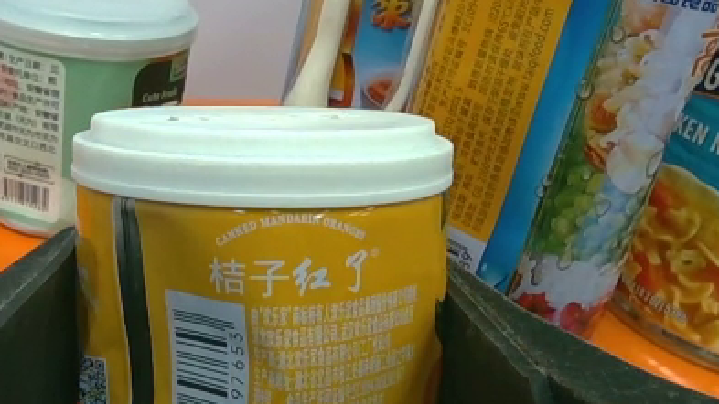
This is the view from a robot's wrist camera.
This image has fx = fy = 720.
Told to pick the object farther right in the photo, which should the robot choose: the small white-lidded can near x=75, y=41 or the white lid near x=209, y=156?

the white lid

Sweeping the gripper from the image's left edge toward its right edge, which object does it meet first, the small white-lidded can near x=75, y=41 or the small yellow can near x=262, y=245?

the small white-lidded can

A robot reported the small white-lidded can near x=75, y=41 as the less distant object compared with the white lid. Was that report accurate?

no

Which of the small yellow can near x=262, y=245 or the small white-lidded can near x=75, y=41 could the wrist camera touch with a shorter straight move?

the small yellow can

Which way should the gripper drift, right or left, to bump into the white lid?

left

